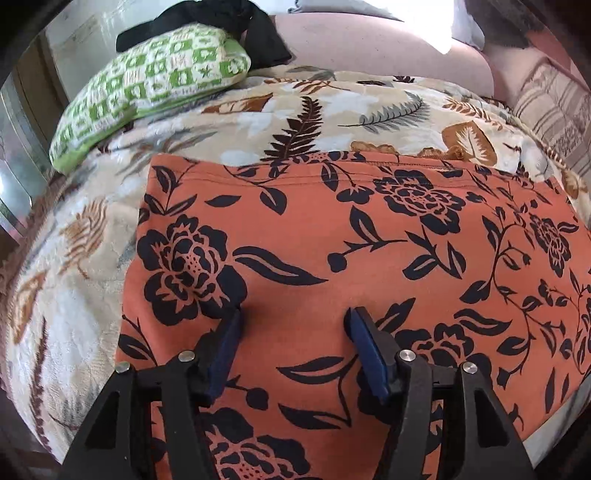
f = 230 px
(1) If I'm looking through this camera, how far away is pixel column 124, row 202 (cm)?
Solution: 20.1 centimeters
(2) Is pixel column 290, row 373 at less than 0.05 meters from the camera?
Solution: No
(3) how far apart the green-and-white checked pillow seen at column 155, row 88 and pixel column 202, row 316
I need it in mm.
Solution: 425 millimeters
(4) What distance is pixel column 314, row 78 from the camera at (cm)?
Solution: 37.8 centimeters
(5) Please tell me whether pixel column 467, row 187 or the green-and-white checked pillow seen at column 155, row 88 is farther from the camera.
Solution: The green-and-white checked pillow seen at column 155, row 88
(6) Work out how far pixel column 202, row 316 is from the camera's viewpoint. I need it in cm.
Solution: 11.2 centimeters
